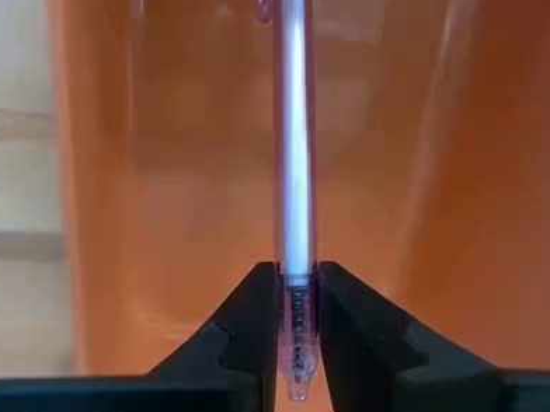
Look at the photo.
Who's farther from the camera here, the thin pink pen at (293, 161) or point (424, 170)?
point (424, 170)
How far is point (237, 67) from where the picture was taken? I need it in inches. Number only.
5.9
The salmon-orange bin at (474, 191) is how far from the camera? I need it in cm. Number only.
16.8
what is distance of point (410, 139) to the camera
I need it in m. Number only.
0.174
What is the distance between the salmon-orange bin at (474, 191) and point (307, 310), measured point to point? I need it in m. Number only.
0.101
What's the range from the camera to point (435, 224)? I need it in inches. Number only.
7.2
